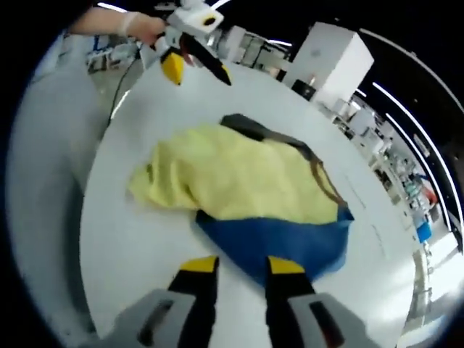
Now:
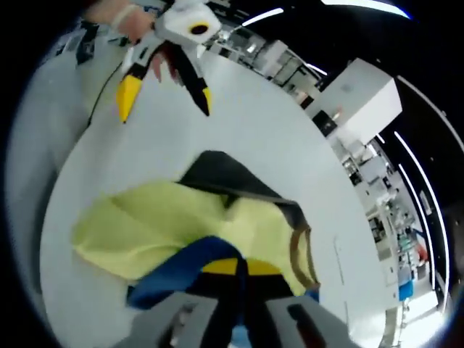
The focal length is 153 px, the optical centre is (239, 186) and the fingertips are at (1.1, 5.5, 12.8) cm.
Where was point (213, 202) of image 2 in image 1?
[247, 138]
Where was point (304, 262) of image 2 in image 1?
[327, 184]
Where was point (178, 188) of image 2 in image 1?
[220, 127]
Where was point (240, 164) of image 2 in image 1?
[255, 121]
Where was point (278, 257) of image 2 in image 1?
[307, 182]
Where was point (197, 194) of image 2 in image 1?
[235, 132]
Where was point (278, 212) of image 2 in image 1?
[294, 149]
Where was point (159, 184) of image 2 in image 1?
[203, 126]
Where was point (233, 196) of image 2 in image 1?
[259, 137]
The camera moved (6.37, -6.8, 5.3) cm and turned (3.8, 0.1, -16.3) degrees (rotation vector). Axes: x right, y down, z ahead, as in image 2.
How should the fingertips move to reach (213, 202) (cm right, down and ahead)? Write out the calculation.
Same point in image 1: (247, 138)
Lens distortion: small
Without the rotation = (247, 138) rotated by (-3.8, -0.1, 16.3) degrees = (258, 153)
Parallax in y = 153 - 202 = -49 px
Pixels from centre = 153 - 186 = -33 px
Depth = (focal length * move down - pixels from centre * move ahead) / parallax = (153 * (-6.8) - (-33) * 5.3) / (-49) = (-1040.4 - (-174.9)) / (-49) = -865.5 / (-49) = 17.7 cm
Right of the camera = (x - centre x) * depth / focal length = (213 - 239) * 17.7 / 153 = -3.0 cm
Down from the camera = (y - centre y) * depth / focal length = (202 - 186) * 17.7 / 153 = 1.9 cm
From the fingertips = (right, down, depth) - fingertips = (-3.0, 1.9, 17.7) - (1.1, 5.5, 12.8) = (-4.1, -3.6, 4.9) cm
Is that point where the fingertips would close? no
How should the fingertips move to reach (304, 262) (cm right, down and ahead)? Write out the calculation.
Same point in image 1: (327, 184)
Lens distortion: too large to triangulate
Estimated depth: about 23.7 cm
Right of the camera: about 12.0 cm
Down from the camera: about 13.8 cm
From the fingertips = (right, down, depth) - fingertips = (12.0, 13.8, 23.7) - (1.1, 5.5, 12.8) = (10.9, 8.3, 10.9) cm
Is that point where the fingertips would close? no
